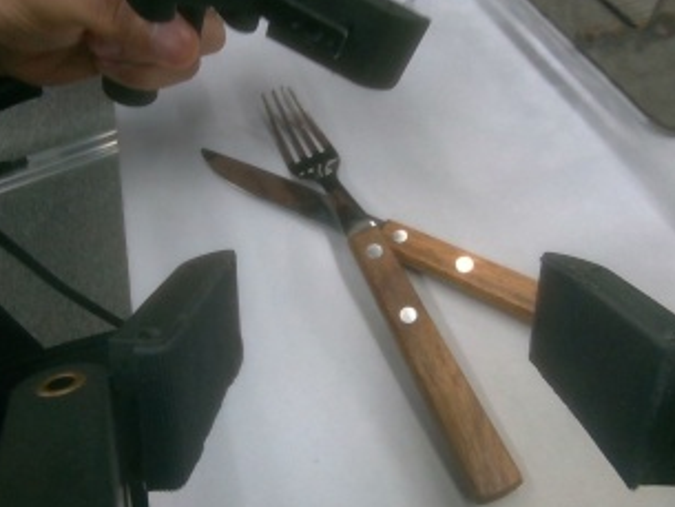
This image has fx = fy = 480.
The depth of the knife at <461, 275> is 7.0 inches.
When point <21, 116> and the fork at <406, 350> are compared by distance to the camera, the closer is the fork at <406, 350>.
Looking at point <412, 339> and point <470, 65>, what sits nearer the lens is point <412, 339>.
